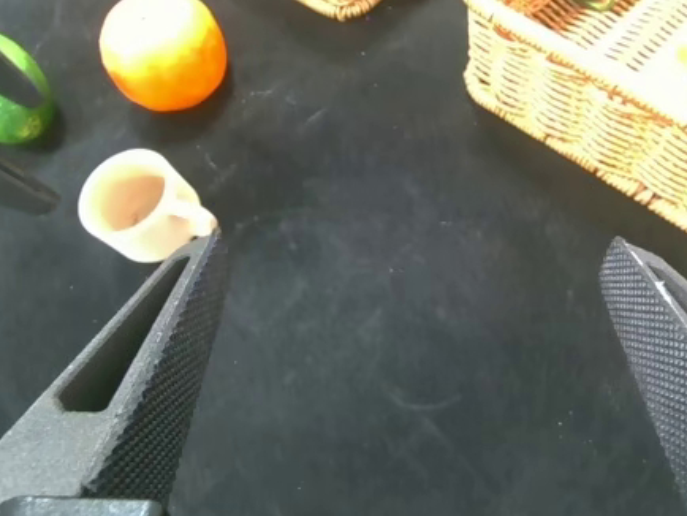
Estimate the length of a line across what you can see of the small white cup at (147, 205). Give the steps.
Actual span ≈ 5.2 cm
Edge pixels: (107, 243), (180, 175)
Span in the image = √((180 - 107)² + (243 - 175)²) = 100 px
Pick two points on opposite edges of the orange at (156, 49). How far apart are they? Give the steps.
Actual span ≈ 7.3 cm
Edge pixels: (100, 49), (225, 49)
Span in the image = 225 - 100 = 125 px
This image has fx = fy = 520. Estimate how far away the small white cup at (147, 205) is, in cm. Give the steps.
Depth = focal length × actual span / span in the image = 520 × 5.2 / 100 = 27.0 cm
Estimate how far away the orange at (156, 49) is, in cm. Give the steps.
Depth = focal length × actual span / span in the image = 520 × 7.3 / 125 = 30.4 cm
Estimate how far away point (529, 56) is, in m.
0.239
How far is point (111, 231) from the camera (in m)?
0.271
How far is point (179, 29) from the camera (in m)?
0.300
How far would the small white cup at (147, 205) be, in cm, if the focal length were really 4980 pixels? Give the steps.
Depth = focal length × actual span / span in the image = 4980 × 5.2 / 100 = 259.0 cm
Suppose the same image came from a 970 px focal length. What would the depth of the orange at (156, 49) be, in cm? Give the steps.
Depth = focal length × actual span / span in the image = 970 × 7.3 / 125 = 56.6 cm
